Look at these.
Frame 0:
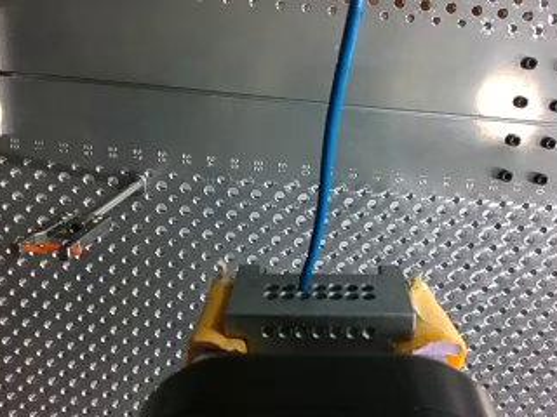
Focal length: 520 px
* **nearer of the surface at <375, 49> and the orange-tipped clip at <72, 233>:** The orange-tipped clip at <72, 233>.
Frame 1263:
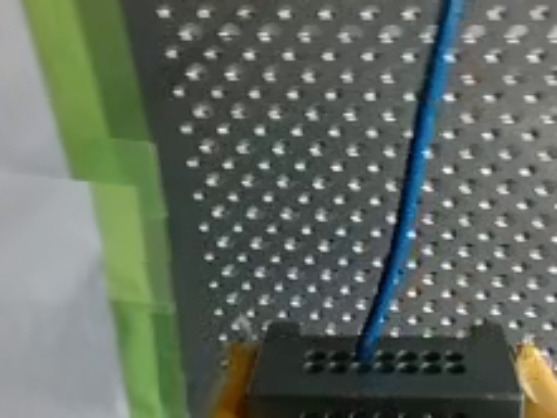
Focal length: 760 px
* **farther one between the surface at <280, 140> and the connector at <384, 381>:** The surface at <280, 140>.
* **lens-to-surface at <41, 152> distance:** 447 mm.
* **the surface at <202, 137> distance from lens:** 420 mm.
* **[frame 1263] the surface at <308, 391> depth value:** 111 mm.
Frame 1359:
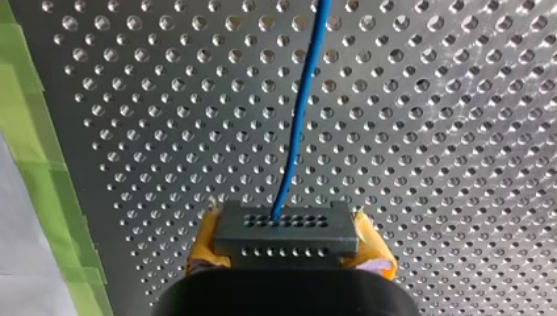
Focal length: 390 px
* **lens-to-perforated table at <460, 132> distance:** 280 mm.
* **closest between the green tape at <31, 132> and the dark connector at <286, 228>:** The dark connector.
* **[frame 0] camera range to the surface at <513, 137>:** 421 mm.
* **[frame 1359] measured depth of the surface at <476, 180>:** 307 mm.
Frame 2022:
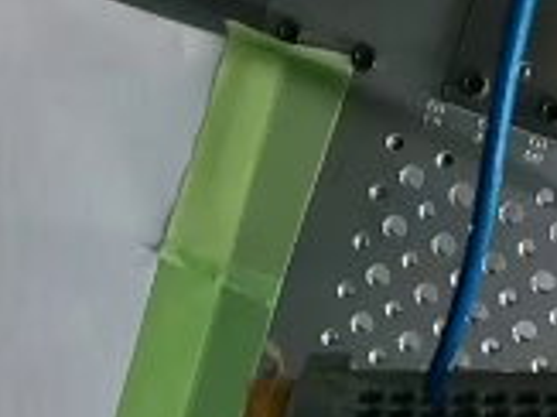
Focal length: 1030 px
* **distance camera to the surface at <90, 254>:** 432 mm.
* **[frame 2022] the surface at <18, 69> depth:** 436 mm.
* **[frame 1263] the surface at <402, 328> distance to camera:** 453 mm.
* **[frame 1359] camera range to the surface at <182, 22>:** 240 mm.
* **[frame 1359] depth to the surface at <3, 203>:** 343 mm.
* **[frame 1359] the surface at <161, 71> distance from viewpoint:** 261 mm.
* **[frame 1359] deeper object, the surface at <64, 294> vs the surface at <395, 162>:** The surface at <64, 294>.
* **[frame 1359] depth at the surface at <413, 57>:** 249 mm.
